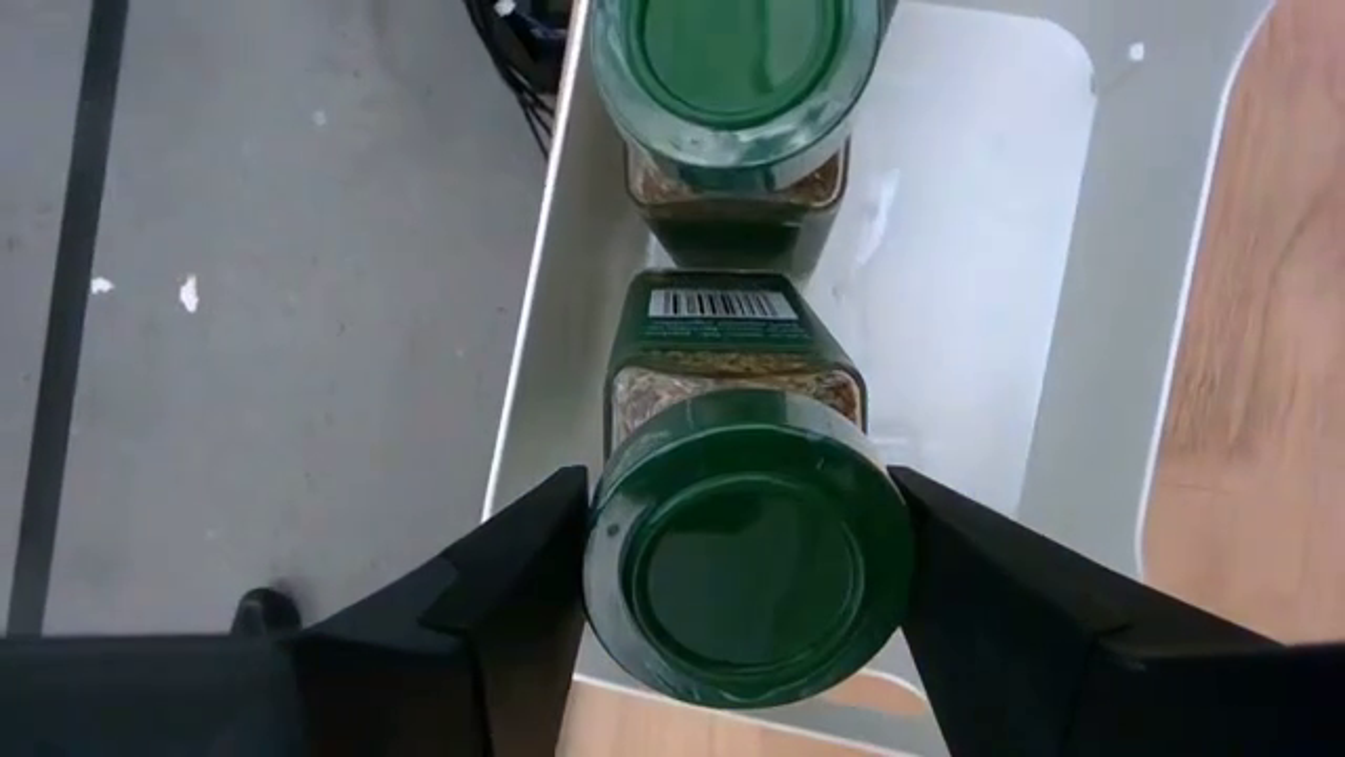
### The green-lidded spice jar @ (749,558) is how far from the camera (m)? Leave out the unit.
0.084

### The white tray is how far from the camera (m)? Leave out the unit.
0.198

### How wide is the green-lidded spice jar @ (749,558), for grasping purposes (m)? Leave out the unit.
0.038

